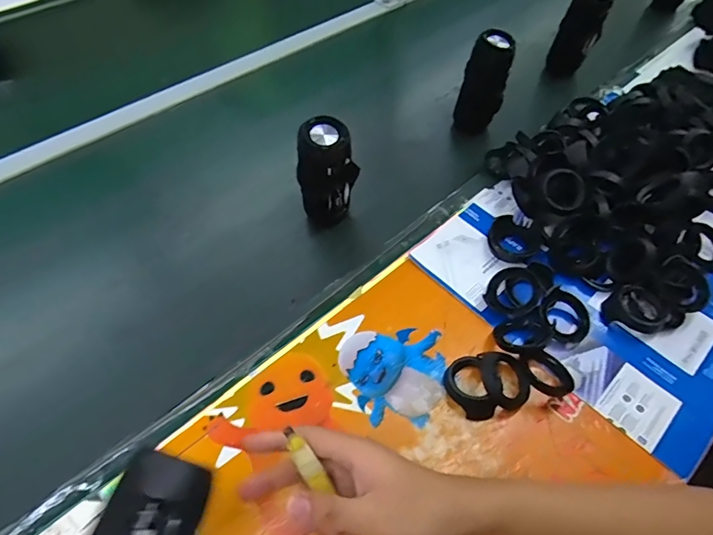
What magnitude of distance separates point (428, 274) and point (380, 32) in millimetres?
914

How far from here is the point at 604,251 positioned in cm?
57.7

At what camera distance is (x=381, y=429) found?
0.46 metres

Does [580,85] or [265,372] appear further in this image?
[580,85]

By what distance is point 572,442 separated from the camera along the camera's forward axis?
45.0 centimetres

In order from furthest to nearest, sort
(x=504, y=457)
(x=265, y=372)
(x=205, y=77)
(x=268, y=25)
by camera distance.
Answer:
(x=268, y=25), (x=205, y=77), (x=265, y=372), (x=504, y=457)

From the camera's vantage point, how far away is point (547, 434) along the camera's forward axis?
0.46 metres

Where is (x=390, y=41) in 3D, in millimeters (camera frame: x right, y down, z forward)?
(93, -623, 1208)

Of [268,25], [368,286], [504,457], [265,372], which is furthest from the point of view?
[268,25]

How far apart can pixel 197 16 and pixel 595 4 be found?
3.820 ft

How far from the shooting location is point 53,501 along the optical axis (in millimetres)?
408

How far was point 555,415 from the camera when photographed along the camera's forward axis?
46.6cm

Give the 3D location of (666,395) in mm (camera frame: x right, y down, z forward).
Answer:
(337, 139, 476)

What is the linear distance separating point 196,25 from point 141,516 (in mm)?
1519

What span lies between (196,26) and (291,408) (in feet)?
4.58

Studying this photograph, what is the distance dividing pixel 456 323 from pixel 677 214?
32.0 cm

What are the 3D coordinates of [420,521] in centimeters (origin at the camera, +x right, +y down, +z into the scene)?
(4.7, 18.8, 32.4)

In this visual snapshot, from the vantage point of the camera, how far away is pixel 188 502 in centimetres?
29.8

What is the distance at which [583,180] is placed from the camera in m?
0.57

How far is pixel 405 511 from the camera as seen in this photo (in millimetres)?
326

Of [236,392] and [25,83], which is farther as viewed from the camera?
[25,83]

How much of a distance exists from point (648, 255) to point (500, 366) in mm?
232

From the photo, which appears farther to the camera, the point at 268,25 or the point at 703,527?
the point at 268,25
